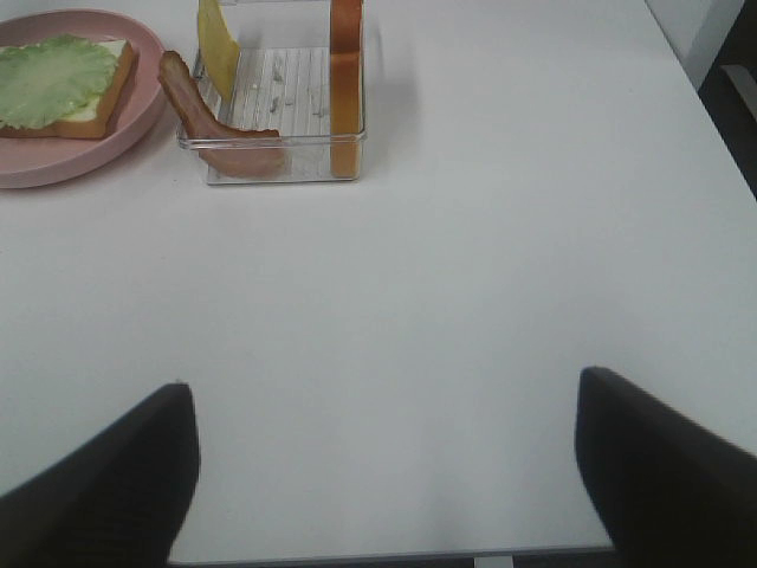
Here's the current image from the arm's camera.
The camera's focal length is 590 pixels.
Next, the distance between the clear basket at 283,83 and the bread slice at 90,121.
About 16.0 cm.

